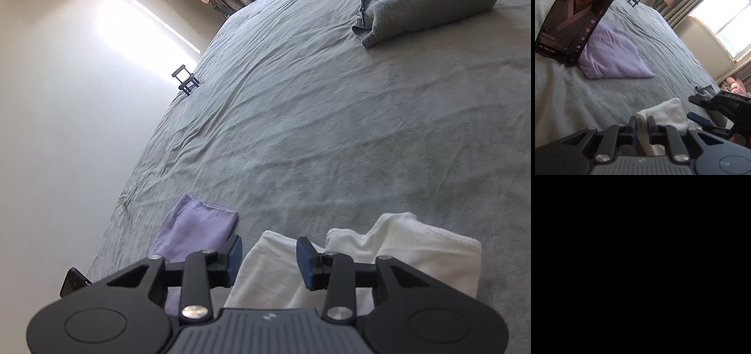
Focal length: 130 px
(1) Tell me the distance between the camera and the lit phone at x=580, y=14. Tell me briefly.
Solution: Depth: 15.7 cm.
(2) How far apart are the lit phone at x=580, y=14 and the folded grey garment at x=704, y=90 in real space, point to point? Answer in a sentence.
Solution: The distance is about 58.4 cm.
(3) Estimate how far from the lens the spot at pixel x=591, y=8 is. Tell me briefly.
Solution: 16.0 cm or so.
